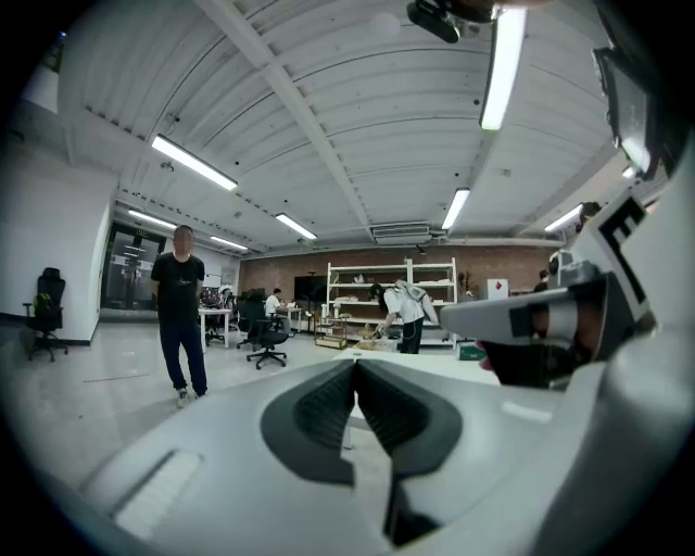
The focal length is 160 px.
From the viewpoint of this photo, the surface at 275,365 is 216 cm away.
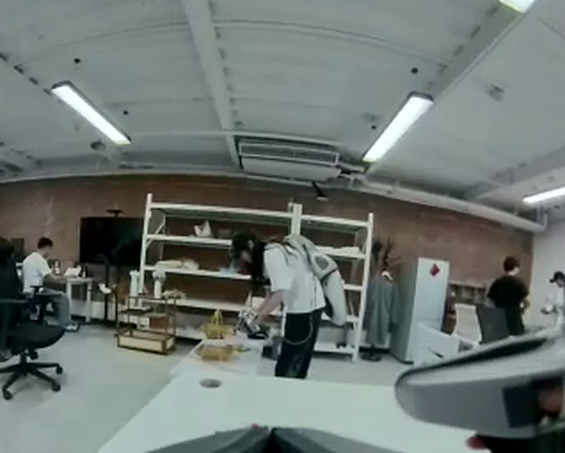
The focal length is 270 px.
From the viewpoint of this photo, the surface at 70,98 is 197 cm away.
